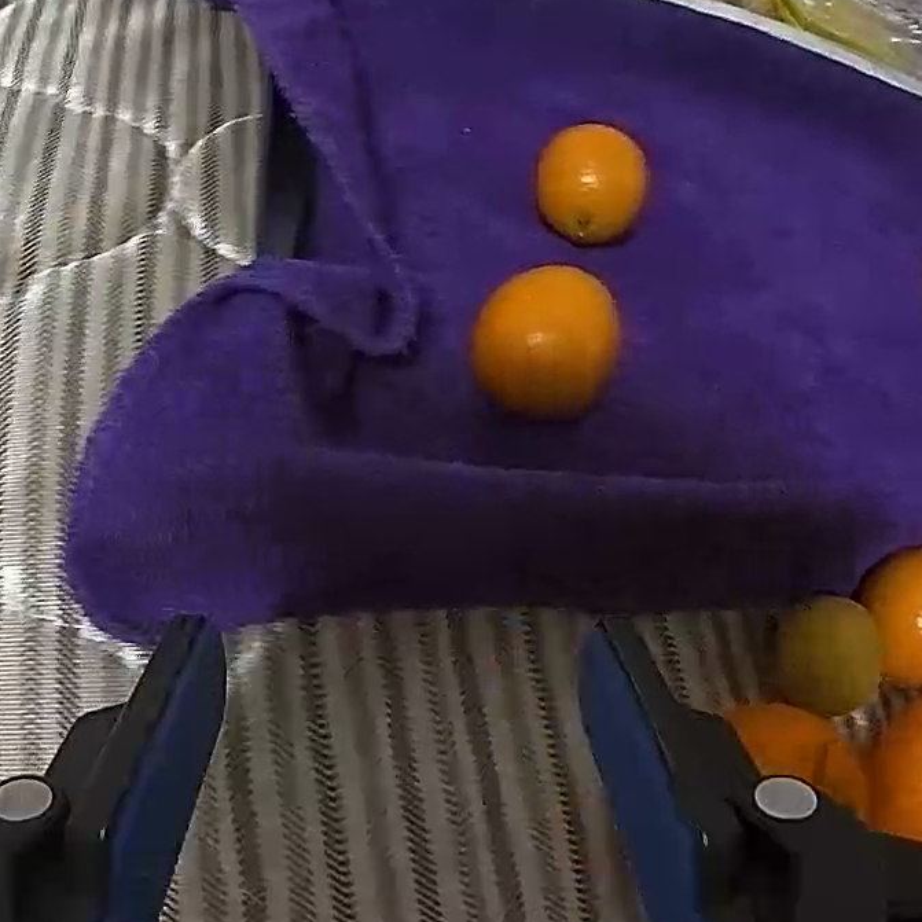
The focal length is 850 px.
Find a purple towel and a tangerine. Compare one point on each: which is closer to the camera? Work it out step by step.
Purple towel: at (297, 450), depth: about 13.9 cm
Tangerine: at (550, 331), depth: about 17.7 cm
Compare the depths: 13.9 < 17.7
Closer: purple towel
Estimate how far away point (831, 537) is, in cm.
16.8
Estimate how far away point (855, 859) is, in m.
0.06
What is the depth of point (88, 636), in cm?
15.1
